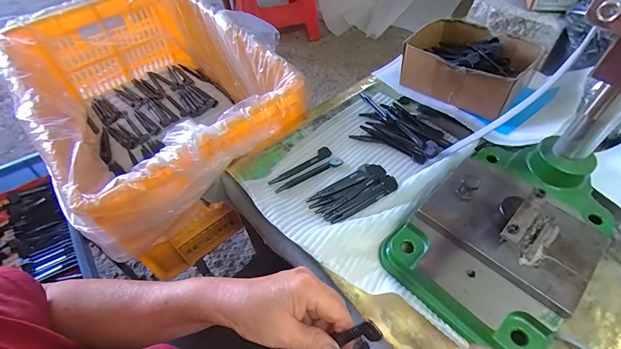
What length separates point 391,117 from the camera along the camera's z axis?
470 mm

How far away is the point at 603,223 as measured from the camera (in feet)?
1.178

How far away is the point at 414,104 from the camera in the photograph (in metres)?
0.509

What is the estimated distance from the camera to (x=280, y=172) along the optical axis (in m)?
0.438

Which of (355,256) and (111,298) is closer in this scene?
(111,298)

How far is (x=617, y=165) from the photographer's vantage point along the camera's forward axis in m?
0.396

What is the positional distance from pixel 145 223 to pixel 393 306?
314 millimetres

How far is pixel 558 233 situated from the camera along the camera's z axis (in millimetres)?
325

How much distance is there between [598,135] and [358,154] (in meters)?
0.252

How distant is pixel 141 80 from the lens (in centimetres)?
74.3

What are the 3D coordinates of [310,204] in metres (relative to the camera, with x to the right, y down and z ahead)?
(0.000, 0.036, 0.405)

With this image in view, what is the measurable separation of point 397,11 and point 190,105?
117.6 centimetres

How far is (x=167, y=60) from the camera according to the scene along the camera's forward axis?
2.594 ft

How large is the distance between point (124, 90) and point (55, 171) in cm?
38.8

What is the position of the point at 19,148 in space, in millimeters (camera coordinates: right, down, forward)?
(-917, -82, 1073)

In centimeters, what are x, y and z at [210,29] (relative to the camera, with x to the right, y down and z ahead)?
(-17.5, -25.5, 59.6)

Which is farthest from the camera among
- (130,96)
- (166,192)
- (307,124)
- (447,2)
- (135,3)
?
(447,2)

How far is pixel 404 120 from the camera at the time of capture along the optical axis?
0.461 metres

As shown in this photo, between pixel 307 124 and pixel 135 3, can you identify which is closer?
pixel 307 124

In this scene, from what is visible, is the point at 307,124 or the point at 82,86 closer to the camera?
the point at 307,124

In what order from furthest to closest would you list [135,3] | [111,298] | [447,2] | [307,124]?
[447,2] > [135,3] > [307,124] > [111,298]

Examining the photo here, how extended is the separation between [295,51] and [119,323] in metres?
1.315

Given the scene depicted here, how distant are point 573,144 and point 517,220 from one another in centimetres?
12.0
